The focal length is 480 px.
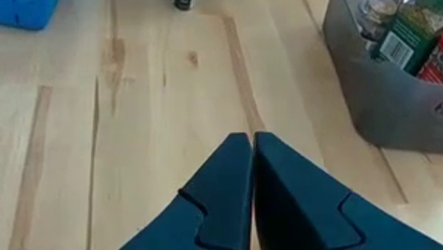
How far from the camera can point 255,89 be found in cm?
42.0

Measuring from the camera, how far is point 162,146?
0.357 m

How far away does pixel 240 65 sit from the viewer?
43.7cm

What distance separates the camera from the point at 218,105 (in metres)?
0.398

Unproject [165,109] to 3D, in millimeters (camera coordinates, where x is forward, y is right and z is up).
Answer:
(382, -45, 13)

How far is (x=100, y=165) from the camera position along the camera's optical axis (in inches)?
13.22

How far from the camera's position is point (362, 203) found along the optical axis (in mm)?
74

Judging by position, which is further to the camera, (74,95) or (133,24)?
(133,24)

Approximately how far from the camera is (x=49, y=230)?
11.75 inches

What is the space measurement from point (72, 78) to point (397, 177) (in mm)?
271

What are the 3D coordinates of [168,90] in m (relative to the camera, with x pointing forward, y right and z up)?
(0.397, -0.044, 0.029)

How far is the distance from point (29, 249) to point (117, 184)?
6.7 centimetres

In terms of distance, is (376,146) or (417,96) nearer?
(417,96)

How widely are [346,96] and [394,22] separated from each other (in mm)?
77

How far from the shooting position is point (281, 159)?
91mm

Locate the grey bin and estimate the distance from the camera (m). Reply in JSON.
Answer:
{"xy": [439, 109], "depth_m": 0.360}

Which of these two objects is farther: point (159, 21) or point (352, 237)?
point (159, 21)

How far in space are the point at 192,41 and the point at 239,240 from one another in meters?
0.396
